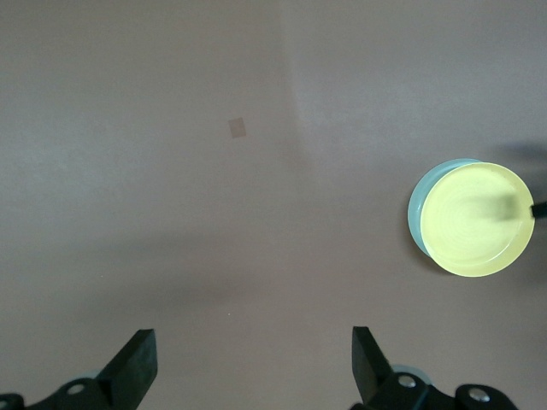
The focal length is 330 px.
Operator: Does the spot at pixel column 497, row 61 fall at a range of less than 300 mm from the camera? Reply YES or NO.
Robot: NO
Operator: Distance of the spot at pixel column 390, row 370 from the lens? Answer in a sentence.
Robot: The spot at pixel column 390, row 370 lies at roughly 4.6 in from the camera.
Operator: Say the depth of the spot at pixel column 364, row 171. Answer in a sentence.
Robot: The spot at pixel column 364, row 171 is at a depth of 21.8 in.
